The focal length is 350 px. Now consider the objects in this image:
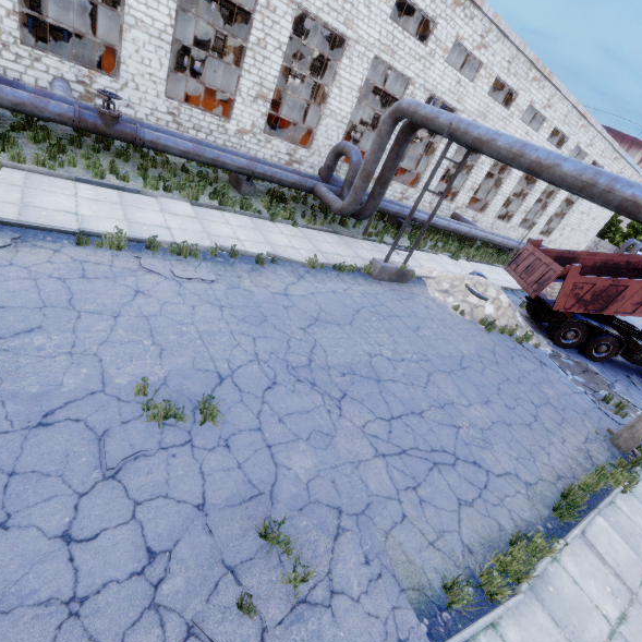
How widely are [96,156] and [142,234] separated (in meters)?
4.16

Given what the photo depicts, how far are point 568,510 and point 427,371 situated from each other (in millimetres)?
3741

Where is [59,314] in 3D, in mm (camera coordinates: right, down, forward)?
(-4184, -102, 5631)

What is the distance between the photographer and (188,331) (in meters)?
6.46

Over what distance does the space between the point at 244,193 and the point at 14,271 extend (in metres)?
8.23

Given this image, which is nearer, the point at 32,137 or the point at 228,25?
the point at 32,137

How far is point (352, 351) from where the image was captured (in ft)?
26.5

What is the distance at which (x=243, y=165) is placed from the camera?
1345 cm

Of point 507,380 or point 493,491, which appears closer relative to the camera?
point 493,491

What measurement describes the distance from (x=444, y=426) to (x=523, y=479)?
1.75m

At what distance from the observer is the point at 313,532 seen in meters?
4.29

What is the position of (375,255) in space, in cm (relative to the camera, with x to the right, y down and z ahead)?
(229, -274, 1464)

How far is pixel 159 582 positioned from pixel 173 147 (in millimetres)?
12516

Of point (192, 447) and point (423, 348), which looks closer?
point (192, 447)

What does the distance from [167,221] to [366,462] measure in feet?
26.9

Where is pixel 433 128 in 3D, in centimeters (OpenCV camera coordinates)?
(343, -588, 1067)

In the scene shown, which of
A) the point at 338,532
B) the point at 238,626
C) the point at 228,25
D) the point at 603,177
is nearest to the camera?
the point at 238,626

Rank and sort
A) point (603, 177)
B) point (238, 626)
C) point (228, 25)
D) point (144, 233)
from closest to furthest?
point (238, 626) < point (603, 177) < point (144, 233) < point (228, 25)

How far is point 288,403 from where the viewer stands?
597 cm

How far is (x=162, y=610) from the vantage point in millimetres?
3254

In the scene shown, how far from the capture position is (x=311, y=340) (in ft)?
25.5

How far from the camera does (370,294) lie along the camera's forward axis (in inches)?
437

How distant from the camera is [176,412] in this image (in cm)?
499
